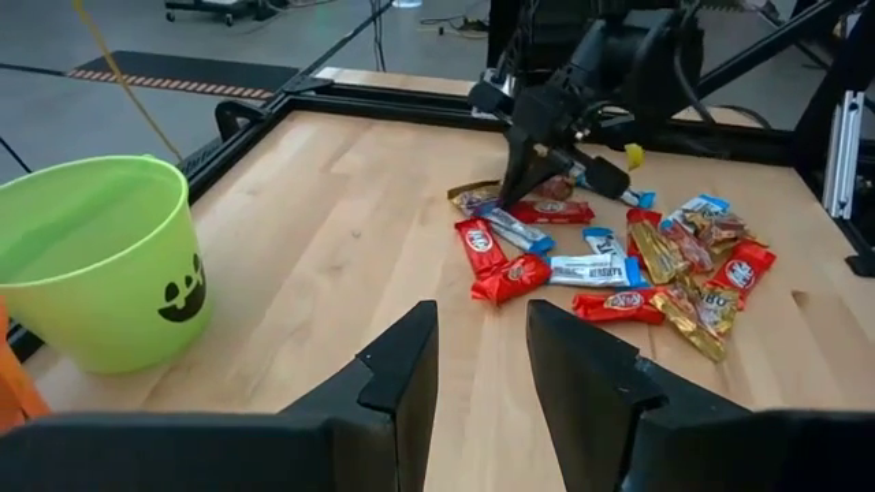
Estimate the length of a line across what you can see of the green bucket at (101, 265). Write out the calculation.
True size ≈ 17.0 cm
Opposite edges: (77, 161), (121, 371)
Size in the image = √((121 − 77)² + (371 − 161)²) = 215 px
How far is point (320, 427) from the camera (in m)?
0.035
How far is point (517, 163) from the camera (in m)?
0.462
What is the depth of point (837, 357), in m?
0.362
